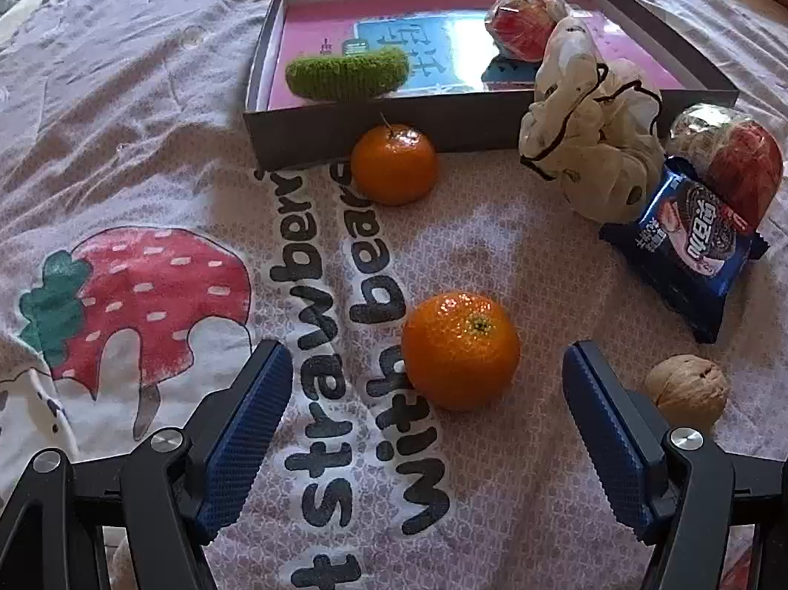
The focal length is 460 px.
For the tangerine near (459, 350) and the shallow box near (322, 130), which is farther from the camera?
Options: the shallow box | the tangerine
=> the shallow box
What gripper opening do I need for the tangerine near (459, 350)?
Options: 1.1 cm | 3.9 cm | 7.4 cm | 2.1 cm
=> 3.9 cm
